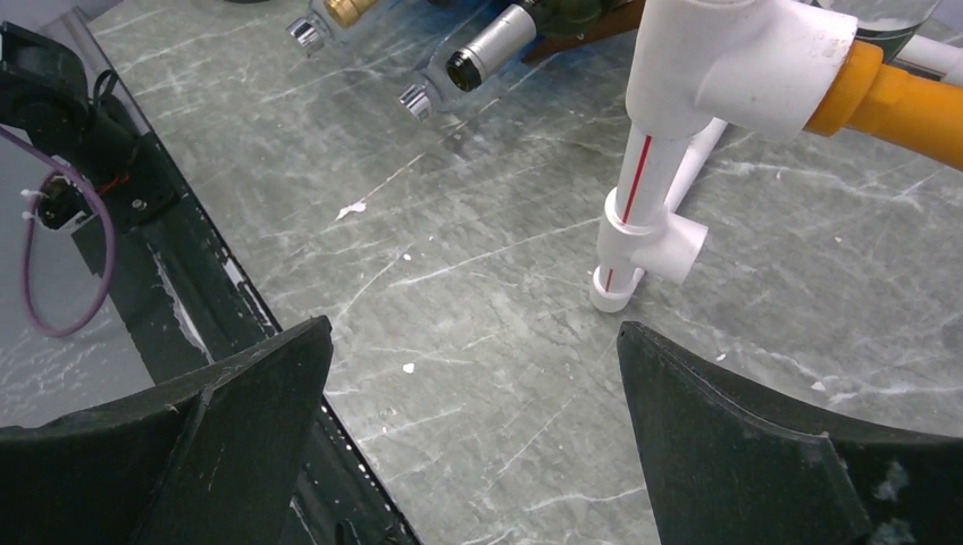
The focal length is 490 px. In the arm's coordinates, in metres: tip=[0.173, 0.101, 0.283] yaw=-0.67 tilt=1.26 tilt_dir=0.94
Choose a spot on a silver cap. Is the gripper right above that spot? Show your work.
Silver cap: pixel (412, 97)
Where the gripper would land: (531, 419)
Error right in the image ≈ -0.091 m
Error up in the image ≈ 0.269 m
Image right, in the arm's axes = (cos(yaw), sin(yaw)) = (cos(-0.67), sin(-0.67)) = (0.784, -0.621)
Image up, in the arm's axes = (-sin(yaw), cos(yaw)) = (0.621, 0.784)
Move = error right · image right + error up · image up = -0.091 · (0.784, -0.621) + 0.269 · (0.621, 0.784) = (0.096, 0.267) m
Goal = tip + move = (0.173, 0.101) + (0.096, 0.267) = (0.269, 0.368) m
Length of the move = √(0.096² + 0.267²) = 0.284 m
Lined up (within 0.02 m)? 0.284 ≥ 0.02, so no
